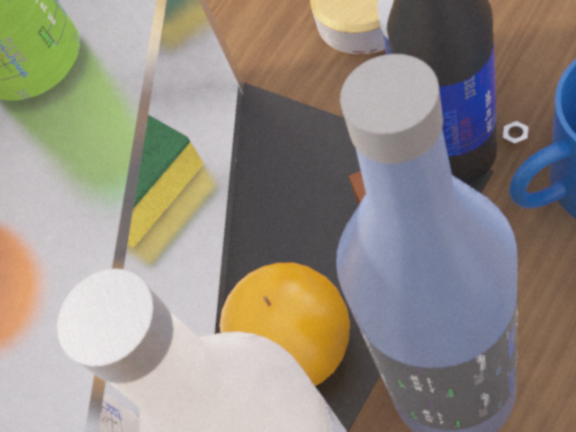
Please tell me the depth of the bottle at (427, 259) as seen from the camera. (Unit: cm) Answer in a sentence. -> It's 30.0 cm away.
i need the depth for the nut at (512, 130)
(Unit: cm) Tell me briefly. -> 57.4 cm.
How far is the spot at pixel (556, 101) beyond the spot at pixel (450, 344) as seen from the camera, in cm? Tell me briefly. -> Something like 15.0 cm.
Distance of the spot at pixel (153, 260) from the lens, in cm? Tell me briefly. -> Roughly 58.2 cm from the viewpoint.
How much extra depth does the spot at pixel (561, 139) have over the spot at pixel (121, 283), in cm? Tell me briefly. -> by 25.1 cm
